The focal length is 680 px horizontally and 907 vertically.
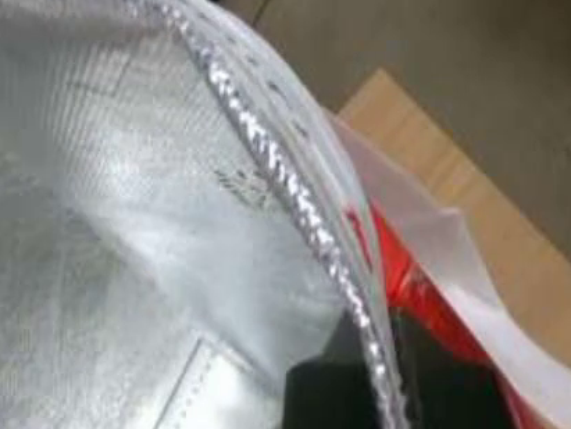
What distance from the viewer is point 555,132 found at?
4.827 ft

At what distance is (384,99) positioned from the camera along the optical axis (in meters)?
0.629

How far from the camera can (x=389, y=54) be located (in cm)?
194.0

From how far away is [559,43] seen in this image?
160.6 cm

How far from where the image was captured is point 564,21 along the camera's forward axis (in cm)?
163.6

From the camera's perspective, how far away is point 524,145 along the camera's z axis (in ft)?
4.924

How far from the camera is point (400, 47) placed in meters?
1.929

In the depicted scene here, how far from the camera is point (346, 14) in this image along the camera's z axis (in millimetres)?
2173
